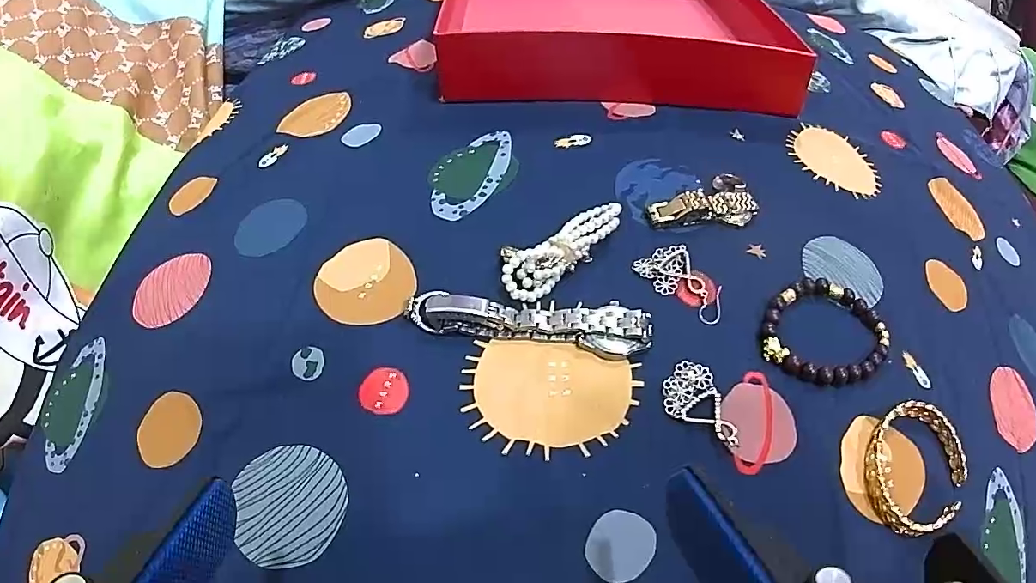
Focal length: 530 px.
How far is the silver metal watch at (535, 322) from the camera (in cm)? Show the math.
Actual span ~ 10.0 cm
Edges: (404, 311), (651, 333)
Span in the image = sqrt((651 - 404)**2 + (333 - 311)**2) = 248 px
Depth = focal length * actual span / span in the image = 530 * 10.0 / 248 = 21.4 cm
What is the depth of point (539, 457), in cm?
17.8
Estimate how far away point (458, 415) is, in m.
0.191
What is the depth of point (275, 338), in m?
0.221
